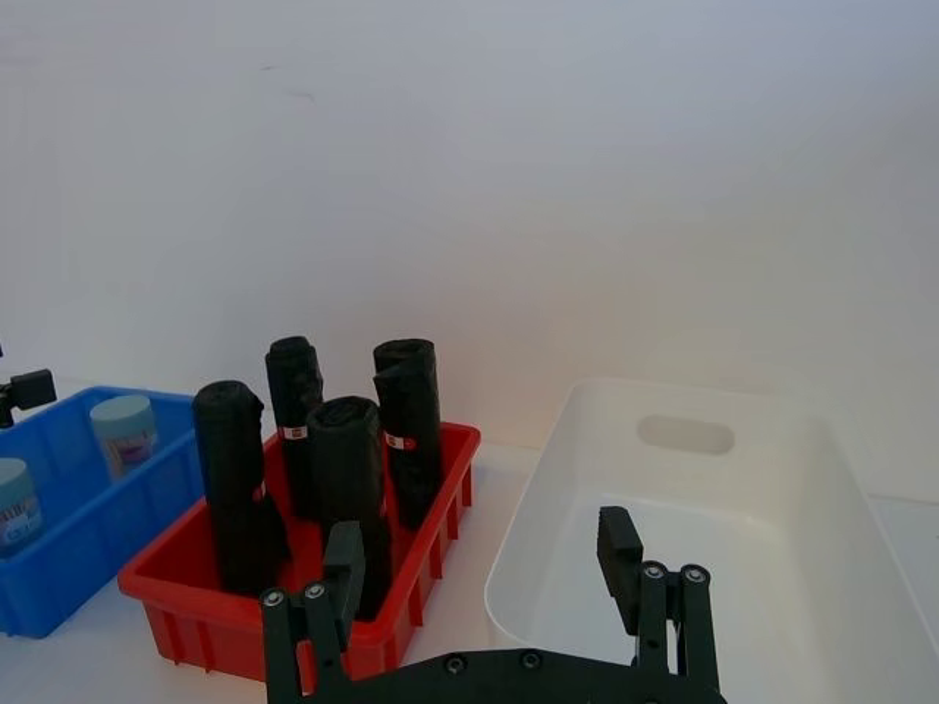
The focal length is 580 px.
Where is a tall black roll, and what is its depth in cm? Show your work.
Pixel: (344, 424)
Edge pixels: (322, 511), (383, 505)
Size in pixels = √((383 − 322)² + (511 − 505)²) = 61 px
Real size ≈ 3.8 cm
Distance from the camera = focal length × real size ÷ size in pixels = 580 × 3.8 ÷ 61 = 36.1 cm
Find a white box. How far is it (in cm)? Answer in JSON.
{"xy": [735, 483], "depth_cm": 48.3}
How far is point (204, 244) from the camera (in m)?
0.632
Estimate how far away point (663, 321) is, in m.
0.526
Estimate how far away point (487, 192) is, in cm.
52.6
